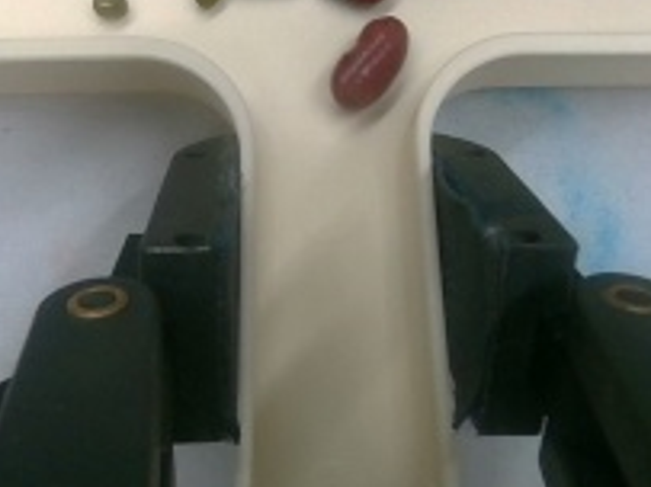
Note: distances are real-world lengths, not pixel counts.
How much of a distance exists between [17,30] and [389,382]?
7.5 cm

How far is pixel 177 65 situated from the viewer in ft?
0.277

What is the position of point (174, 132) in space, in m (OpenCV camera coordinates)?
(-0.024, -0.018, 0.109)

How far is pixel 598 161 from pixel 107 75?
0.250 feet

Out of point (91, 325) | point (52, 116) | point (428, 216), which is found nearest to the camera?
point (91, 325)

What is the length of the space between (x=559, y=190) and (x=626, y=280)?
0.049 m

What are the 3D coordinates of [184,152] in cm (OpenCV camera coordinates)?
(-1.7, -1.1, 8.3)

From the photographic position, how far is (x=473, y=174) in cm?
8.0

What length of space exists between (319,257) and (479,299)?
32 millimetres

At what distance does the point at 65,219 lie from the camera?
0.354 feet

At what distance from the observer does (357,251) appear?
0.097m

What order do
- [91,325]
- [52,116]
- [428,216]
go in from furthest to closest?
[52,116], [428,216], [91,325]

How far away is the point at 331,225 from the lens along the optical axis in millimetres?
98

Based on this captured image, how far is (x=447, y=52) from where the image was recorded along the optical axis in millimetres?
105

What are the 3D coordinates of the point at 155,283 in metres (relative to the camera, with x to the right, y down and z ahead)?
(-0.015, 0.004, 0.061)

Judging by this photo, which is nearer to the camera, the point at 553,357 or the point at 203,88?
the point at 553,357

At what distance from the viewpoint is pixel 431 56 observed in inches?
4.12

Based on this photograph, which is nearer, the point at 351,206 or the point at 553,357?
the point at 553,357

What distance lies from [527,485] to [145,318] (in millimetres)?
73

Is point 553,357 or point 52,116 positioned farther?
point 52,116

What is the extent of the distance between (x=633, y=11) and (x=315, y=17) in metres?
0.049

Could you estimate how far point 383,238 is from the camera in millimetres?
98

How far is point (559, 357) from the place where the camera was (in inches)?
2.60
